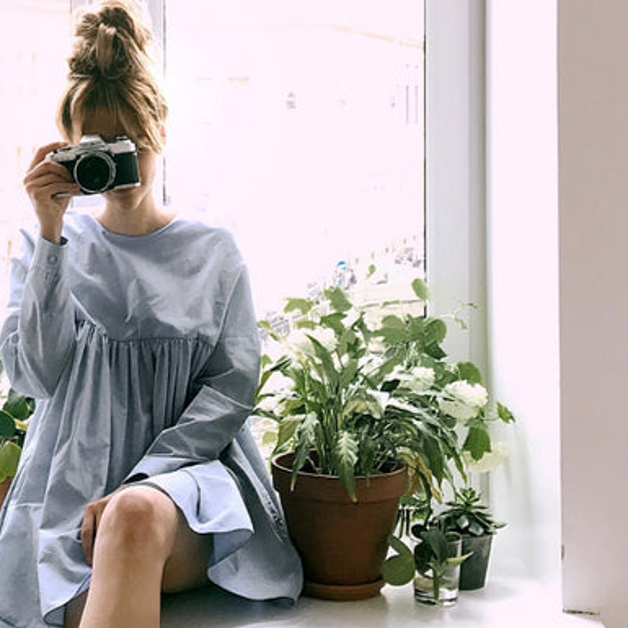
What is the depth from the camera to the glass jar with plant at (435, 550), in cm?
167.9
